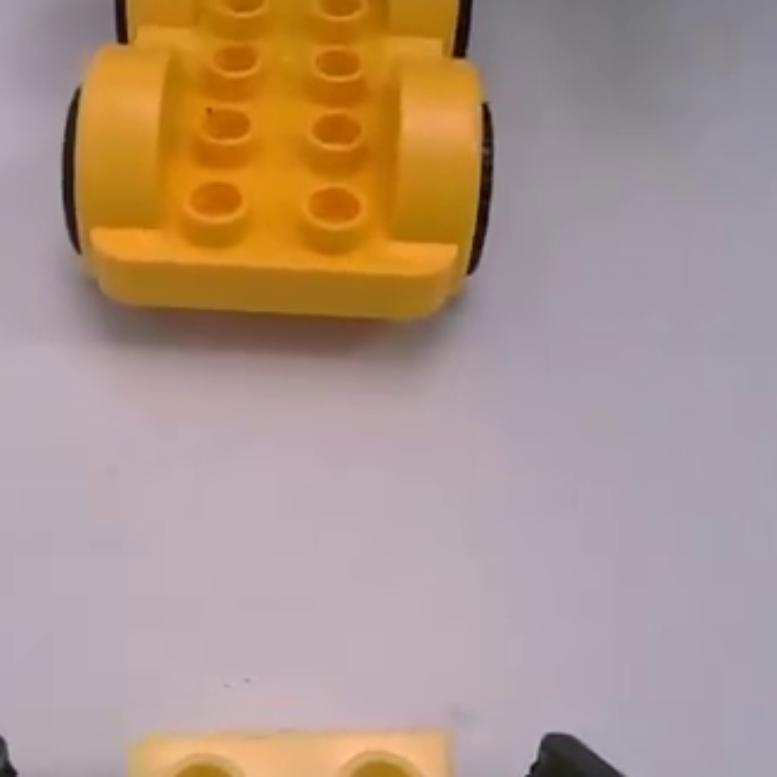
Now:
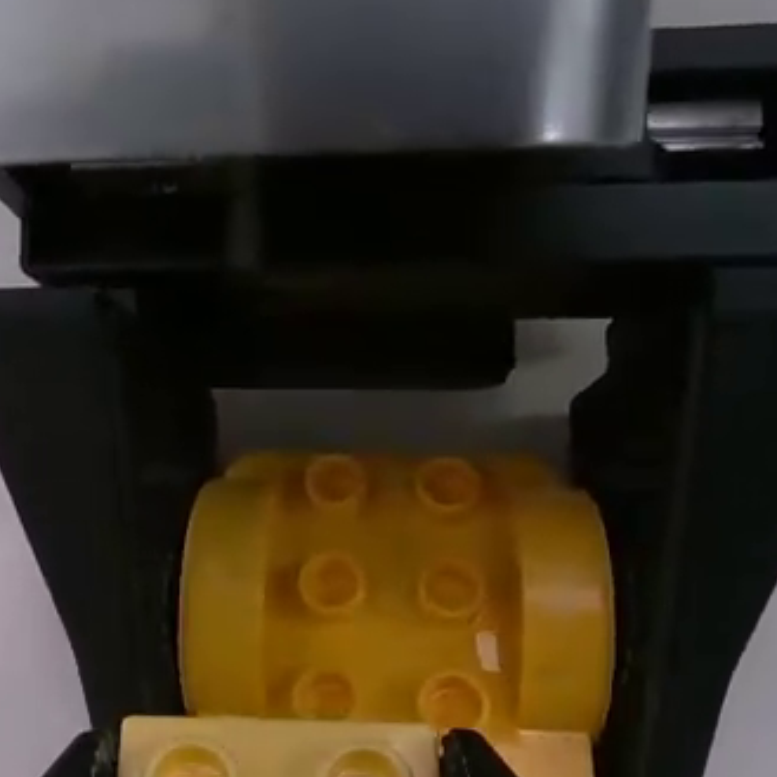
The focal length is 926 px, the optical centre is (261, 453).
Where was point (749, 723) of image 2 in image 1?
[613, 141]
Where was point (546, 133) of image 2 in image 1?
out of view
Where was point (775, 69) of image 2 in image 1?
moved
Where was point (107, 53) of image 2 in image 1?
out of view
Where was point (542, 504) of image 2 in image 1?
moved
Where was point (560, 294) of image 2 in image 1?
moved
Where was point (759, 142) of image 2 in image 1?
out of view
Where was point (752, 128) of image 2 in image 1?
out of view
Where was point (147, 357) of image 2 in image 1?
out of view
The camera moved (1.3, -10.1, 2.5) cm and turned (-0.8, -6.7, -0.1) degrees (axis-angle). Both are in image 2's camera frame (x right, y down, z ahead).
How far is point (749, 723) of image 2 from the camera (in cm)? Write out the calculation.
Match in image 1: (613, 141)
Lens distortion: small
With the camera's turn undone = (613, 141) rotated by (0.8, 6.7, 0.1) degrees = (746, 110)
Shift in y = 110 − 723 = -613 px
Pixels from centre = 110 − 453 = -343 px
Depth = (focal length × move down − pixels from centre × move ahead) ÷ shift = (926 × (-10.1) − (-343) × 2.5) ÷ (-613) = (-9352.6 − (-857.5)) ÷ (-613) = -8495.1 ÷ (-613) = 13.9 cm
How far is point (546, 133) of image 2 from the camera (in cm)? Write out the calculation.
Match in image 1: out of view, so can't triangulate
Estimated depth ≈ 4.8 cm
